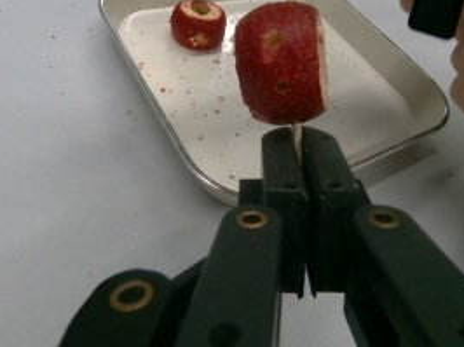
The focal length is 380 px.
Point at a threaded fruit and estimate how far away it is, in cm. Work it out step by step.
Pixel: (283, 61)
Endpoints: (276, 2), (285, 122)
Size in the image = √((285 - 276)² + (122 - 2)²) = 120 px
Real size ≈ 2.7 cm
Depth = focal length × real size / size in the image = 380 × 2.7 / 120 = 8.6 cm
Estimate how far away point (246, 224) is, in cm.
7.0
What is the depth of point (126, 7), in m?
0.205
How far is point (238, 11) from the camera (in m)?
0.237
